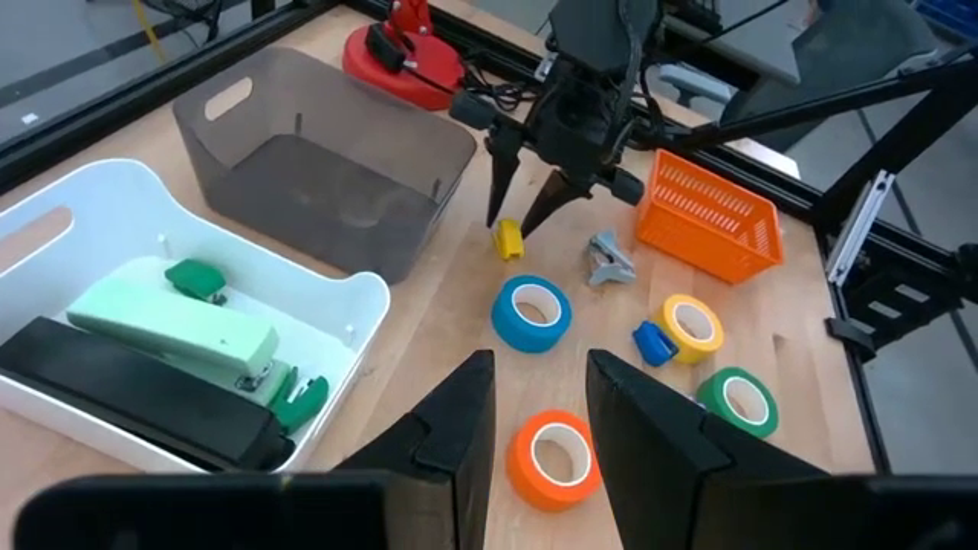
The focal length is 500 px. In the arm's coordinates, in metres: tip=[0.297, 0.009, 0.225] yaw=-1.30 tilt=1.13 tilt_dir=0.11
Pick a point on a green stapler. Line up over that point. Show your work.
Green stapler: pixel (170, 327)
Going straight down, the gripper lands: below the picture
Offset right in the picture ≈ -0.138 m
Offset up in the picture ≈ 0.103 m
Picture right, in the arm's axes = (cos(yaw), sin(yaw)) = (cos(-1.30), sin(-1.30)) = (0.267, -0.964)
Picture up, in the arm's axes = (-sin(yaw), cos(yaw)) = (0.964, 0.267)
Move = offset right × picture right + offset up × picture up = -0.138 × (0.267, -0.964) + 0.103 × (0.964, 0.267) = (0.062, 0.161) m
Goal = tip + move = (0.297, 0.009) + (0.062, 0.161) = (0.359, 0.170) m
Distance to move = √(0.062² + 0.161²) = 0.173 m
Lined up before moving (within 0.02 m)? 0.173 ≥ 0.02, so no
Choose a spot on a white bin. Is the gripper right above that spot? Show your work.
White bin: pixel (359, 298)
Going straight down, the gripper lands: below the picture
Offset right in the picture ≈ -0.044 m
Offset up in the picture ≈ 0.144 m
Picture right, in the arm's axes = (cos(yaw), sin(yaw)) = (cos(-1.30), sin(-1.30)) = (0.267, -0.964)
Picture up, in the arm's axes = (-sin(yaw), cos(yaw)) = (0.964, 0.267)
Move = offset right × picture right + offset up × picture up = -0.044 × (0.267, -0.964) + 0.144 × (0.964, 0.267) = (0.127, 0.081) m
Goal = tip + move = (0.297, 0.009) + (0.127, 0.081) = (0.424, 0.090) m
Distance to move = √(0.127² + 0.081²) = 0.151 m
Lined up (within 0.02 m)? 0.151 ≥ 0.02, so no
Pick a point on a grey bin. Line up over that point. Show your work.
Grey bin: pixel (329, 170)
Going straight down, the gripper lands: below the picture
Offset right in the picture ≈ -0.099 m
Offset up in the picture ≈ 0.324 m
Picture right, in the arm's axes = (cos(yaw), sin(yaw)) = (cos(-1.30), sin(-1.30)) = (0.267, -0.964)
Picture up, in the arm's axes = (-sin(yaw), cos(yaw)) = (0.964, 0.267)
Move = offset right × picture right + offset up × picture up = -0.099 × (0.267, -0.964) + 0.324 × (0.964, 0.267) = (0.286, 0.182) m
Goal = tip + move = (0.297, 0.009) + (0.286, 0.182) = (0.583, 0.191) m
Distance to move = √(0.286² + 0.182²) = 0.339 m
Lined up before moving (within 0.02 m)? 0.339 ≥ 0.02, so no
